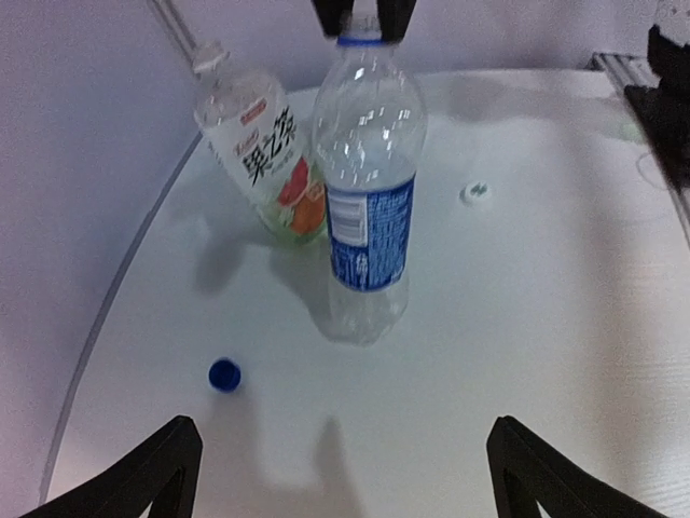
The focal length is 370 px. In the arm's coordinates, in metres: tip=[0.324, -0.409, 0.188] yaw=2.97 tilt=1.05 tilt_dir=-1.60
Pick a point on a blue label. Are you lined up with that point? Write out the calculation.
Blue label: pixel (368, 221)
Where the gripper would land if lowered vertically: (403, 461)
Gap right in the picture ≈ 0.000 m
Gap up in the picture ≈ 0.123 m
Picture right, in the arm's axes = (cos(yaw), sin(yaw)) = (cos(2.97), sin(2.97)) = (-0.985, 0.171)
Picture up, in the arm's axes = (-sin(yaw), cos(yaw)) = (-0.171, -0.985)
Move = gap right * picture right + gap up * picture up = 0.000 * (-0.985, 0.171) + 0.123 * (-0.171, -0.985) = (-0.021, -0.121) m
Target = tip + move = (0.324, -0.409) + (-0.021, -0.121) = (0.303, -0.530) m
Length of the move = sqrt((-0.021)^2 + (-0.121)^2) = 0.123 m
Lined up (within 0.02 m)? 0.123 >= 0.02, so no
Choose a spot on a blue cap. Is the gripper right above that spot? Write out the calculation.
Blue cap: pixel (223, 372)
Where the gripper would land if lowered vertically: (403, 461)
Gap right in the picture ≈ -0.165 m
Gap up in the picture ≈ 0.080 m
Picture right, in the arm's axes = (cos(yaw), sin(yaw)) = (cos(2.97), sin(2.97)) = (-0.985, 0.171)
Picture up, in the arm's axes = (-sin(yaw), cos(yaw)) = (-0.171, -0.985)
Move = gap right * picture right + gap up * picture up = -0.165 * (-0.985, 0.171) + 0.080 * (-0.171, -0.985) = (0.149, -0.107) m
Target = tip + move = (0.324, -0.409) + (0.149, -0.107) = (0.473, -0.516) m
Length of the move = sqrt(0.149^2 + (-0.107)^2) = 0.183 m
Lined up (within 0.02 m)? 0.183 >= 0.02, so no
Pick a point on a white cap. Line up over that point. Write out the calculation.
White cap: pixel (209, 54)
Where the gripper would land if lowered vertically: (403, 461)
Gap right in the picture ≈ -0.104 m
Gap up in the picture ≈ 0.256 m
Picture right, in the arm's axes = (cos(yaw), sin(yaw)) = (cos(2.97), sin(2.97)) = (-0.985, 0.171)
Picture up, in the arm's axes = (-sin(yaw), cos(yaw)) = (-0.171, -0.985)
Move = gap right * picture right + gap up * picture up = -0.104 * (-0.985, 0.171) + 0.256 * (-0.171, -0.985) = (0.059, -0.270) m
Target = tip + move = (0.324, -0.409) + (0.059, -0.270) = (0.383, -0.679) m
Length of the move = sqrt(0.059^2 + (-0.270)^2) = 0.276 m
Already lined up (within 0.02 m)? 0.276 >= 0.02, so no
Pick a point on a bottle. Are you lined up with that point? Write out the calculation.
Bottle: pixel (370, 112)
Where the gripper would land if lowered vertically: (403, 461)
Gap right in the picture ≈ 0.013 m (measured in the arm's xy plane; from this camera angle, the point appears left of the landing spot)
Gap up in the picture ≈ 0.148 m
Picture right, in the arm's axes = (cos(yaw), sin(yaw)) = (cos(2.97), sin(2.97)) = (-0.985, 0.171)
Picture up, in the arm's axes = (-sin(yaw), cos(yaw)) = (-0.171, -0.985)
Move = gap right * picture right + gap up * picture up = 0.013 * (-0.985, 0.171) + 0.148 * (-0.171, -0.985) = (-0.038, -0.144) m
Target = tip + move = (0.324, -0.409) + (-0.038, -0.144) = (0.286, -0.553) m
Length of the move = sqrt((-0.038)^2 + (-0.144)^2) = 0.149 m
Lined up (within 0.02 m)? 0.149 >= 0.02, so no
